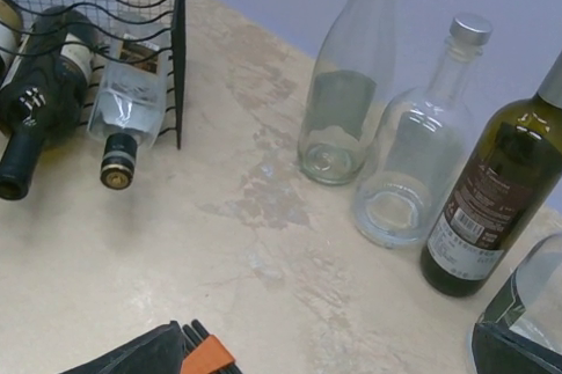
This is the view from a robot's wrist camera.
what's the side-to-side gap from the fingers to the black cap at (x=119, y=144)
Use a full sentence.
The off-center distance of the black cap at (x=119, y=144) from the gripper centerline is 19.7 centimeters left.
Along the direction of approach, how far does the wine bottle at (x=519, y=161) lie ahead of the tips? Use a full sentence.
In the pointing direction, the distance still to close between the jaws and the wine bottle at (x=519, y=161) is 22.8 centimeters.
How far should the end effector advance along its axis to be level with the black cap at (x=119, y=144)? Use a full sentence.
The remaining forward travel before the fingers are even with the black cap at (x=119, y=144) is 30.9 centimeters.
I need to center on the wine bottle at (x=519, y=161). Shift left or right? Use a full sentence.
With the gripper as reference, the wine bottle at (x=519, y=161) sits to the right.
